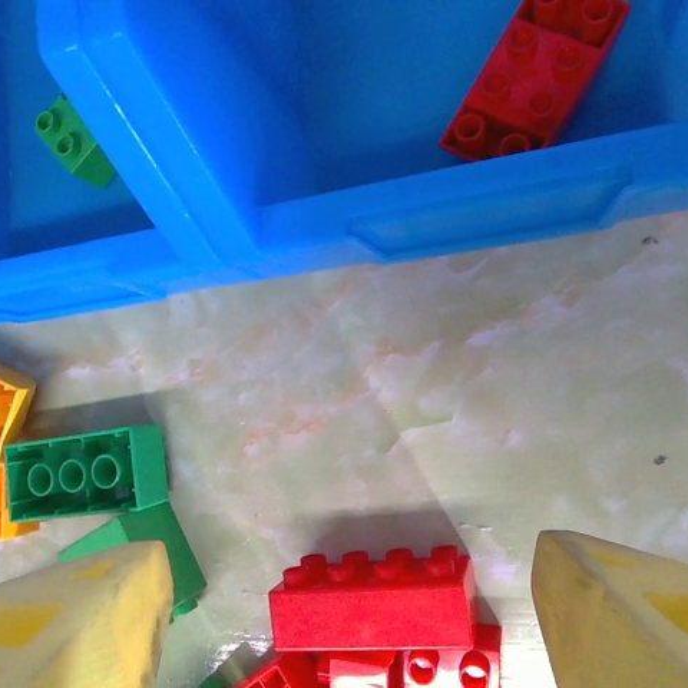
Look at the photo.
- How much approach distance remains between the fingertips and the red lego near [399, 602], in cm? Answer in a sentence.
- Measured along the approach axis, the fingertips are short of the red lego near [399, 602] by 5.1 centimetres.
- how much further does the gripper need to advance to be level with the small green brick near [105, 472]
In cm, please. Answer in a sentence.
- The fingertips would draw even with the small green brick near [105, 472] after a forward move of 10.9 centimetres.
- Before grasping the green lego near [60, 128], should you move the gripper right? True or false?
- false
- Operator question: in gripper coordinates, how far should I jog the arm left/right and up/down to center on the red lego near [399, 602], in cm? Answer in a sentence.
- To center the red lego near [399, 602] on the tool axis, the gripper moves 1.6 centimetres right and 7.0 centimetres down.
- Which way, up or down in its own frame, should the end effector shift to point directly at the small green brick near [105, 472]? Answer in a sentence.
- For pointing at the small green brick near [105, 472], the required vertical shift in the tool frame is down.
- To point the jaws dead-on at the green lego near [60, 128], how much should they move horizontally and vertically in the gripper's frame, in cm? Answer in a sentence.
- In gripper coordinates, pointing the fingers straight at the green lego near [60, 128] calls for a shift of 12.0 centimetres left and 5.7 centimetres up.
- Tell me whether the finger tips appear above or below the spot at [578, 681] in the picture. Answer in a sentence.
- The finger tips appear above the spot at [578, 681] in the picture.
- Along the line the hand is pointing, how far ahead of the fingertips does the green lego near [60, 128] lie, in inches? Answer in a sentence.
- Along where the gripper points, the separation between its tips and the green lego near [60, 128] is 7.2 inches.
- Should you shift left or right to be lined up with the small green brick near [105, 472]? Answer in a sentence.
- Measured against the claw, the small green brick near [105, 472] lies left.
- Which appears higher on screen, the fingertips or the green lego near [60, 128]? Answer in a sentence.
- In the picture, the green lego near [60, 128] appears higher than the fingertips.
